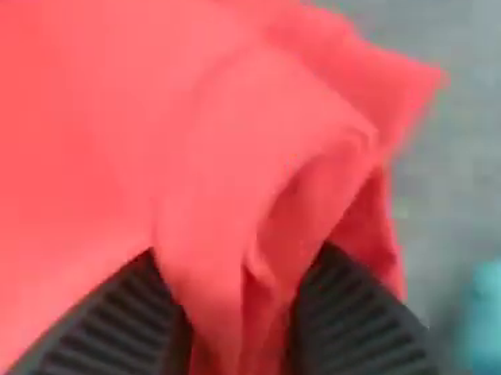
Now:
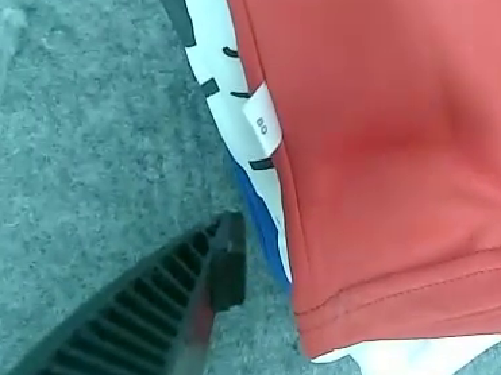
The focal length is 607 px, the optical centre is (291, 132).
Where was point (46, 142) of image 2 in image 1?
out of view
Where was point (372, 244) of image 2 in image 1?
out of view
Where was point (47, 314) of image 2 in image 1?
out of view
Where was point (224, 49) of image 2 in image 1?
out of view
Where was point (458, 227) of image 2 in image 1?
out of view
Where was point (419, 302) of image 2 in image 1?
out of view
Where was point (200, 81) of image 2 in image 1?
out of view
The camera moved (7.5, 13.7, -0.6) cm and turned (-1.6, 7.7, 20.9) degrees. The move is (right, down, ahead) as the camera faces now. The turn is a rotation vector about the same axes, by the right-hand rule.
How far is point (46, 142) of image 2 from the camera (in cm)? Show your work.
Match in image 1: out of view, so can't triangulate
Estimated depth: about 22.8 cm
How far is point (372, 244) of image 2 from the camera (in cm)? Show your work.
Match in image 1: out of view, so can't triangulate
Estimated depth: about 17.8 cm
